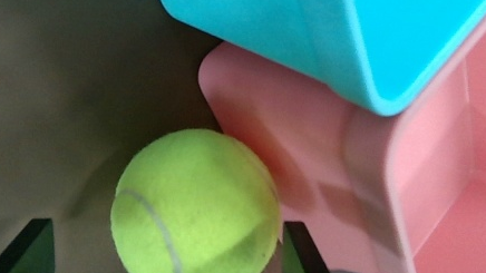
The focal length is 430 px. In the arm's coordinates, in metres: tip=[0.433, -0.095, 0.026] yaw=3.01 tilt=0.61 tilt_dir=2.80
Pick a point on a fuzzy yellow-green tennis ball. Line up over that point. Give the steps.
Fuzzy yellow-green tennis ball: at (195, 220)
Spot straight below the gripper: (171, 234)
Offset right in the picture ≈ -0.001 m
Offset up in the picture ≈ 0.016 m
Picture right, in the arm's axes = (cos(yaw), sin(yaw)) = (cos(3.01), sin(3.01)) = (-0.991, 0.131)
Picture up, in the arm's axes = (-sin(yaw), cos(yaw)) = (-0.131, -0.991)
Move = offset right × picture right + offset up × picture up = -0.001 × (-0.991, 0.131) + 0.016 × (-0.131, -0.991) = (-0.001, -0.016) m
New position = tip + move = (0.433, -0.095) + (-0.001, -0.016) = (0.432, -0.111) m
Length of the move = √((-0.001)² + (-0.016)²) = 0.016 m
Lined up before the move (within 0.02 m)? 0.016 < 0.02, so yes
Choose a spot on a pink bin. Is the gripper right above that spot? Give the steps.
Pink bin: at (428, 198)
Spot straight below the gripper: (171, 234)
Offset right in the picture ≈ 0.284 m
Offset up in the picture ≈ -0.099 m (as if seen from straight overhead; perspective puts the point's pixel above the landing spot)
Picture right, in the arm's axes = (cos(yaw), sin(yaw)) = (cos(3.01), sin(3.01)) = (-0.991, 0.131)
Picture up, in the arm's axes = (-sin(yaw), cos(yaw)) = (-0.131, -0.991)
Move = offset right × picture right + offset up × picture up = 0.284 × (-0.991, 0.131) + (-0.099) × (-0.131, -0.991) = (-0.268, 0.135) m
New position = tip + move = (0.433, -0.095) + (-0.268, 0.135) = (0.165, 0.040) m
Length of the move = √((-0.268)² + 0.135²) = 0.300 m
Lined up (within 0.02 m)? 0.300 ≥ 0.02, so no
